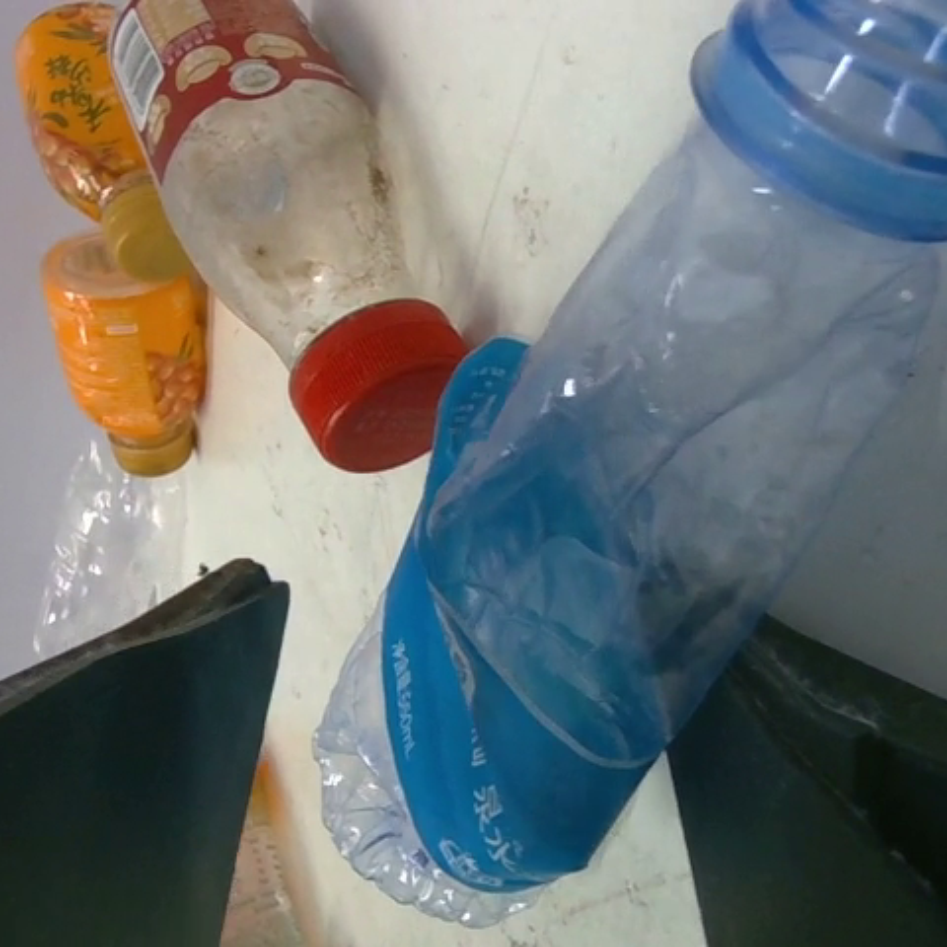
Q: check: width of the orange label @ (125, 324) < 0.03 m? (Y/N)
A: N.
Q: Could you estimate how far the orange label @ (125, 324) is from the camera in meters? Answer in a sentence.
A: The orange label @ (125, 324) sits 0.372 m from the camera.
